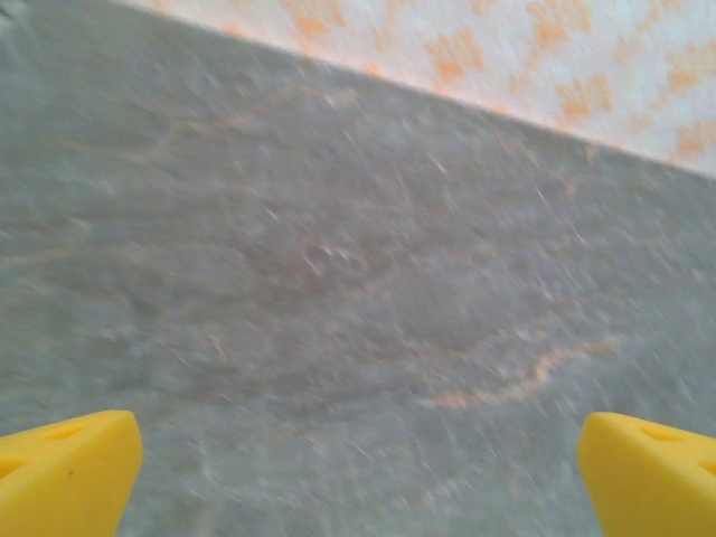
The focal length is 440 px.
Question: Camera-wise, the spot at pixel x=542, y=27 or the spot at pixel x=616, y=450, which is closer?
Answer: The spot at pixel x=616, y=450

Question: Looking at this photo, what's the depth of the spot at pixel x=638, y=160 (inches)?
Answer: Around 19.0 in

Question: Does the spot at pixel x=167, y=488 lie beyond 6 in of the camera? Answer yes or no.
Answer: Yes

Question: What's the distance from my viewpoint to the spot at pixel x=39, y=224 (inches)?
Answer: Around 10.9 in

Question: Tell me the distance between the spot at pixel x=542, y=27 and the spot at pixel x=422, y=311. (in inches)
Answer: Around 11.3 in

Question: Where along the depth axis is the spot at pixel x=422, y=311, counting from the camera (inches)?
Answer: Around 12.4 in

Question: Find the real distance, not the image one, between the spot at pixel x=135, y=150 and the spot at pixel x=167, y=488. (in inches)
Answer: Around 9.2 in

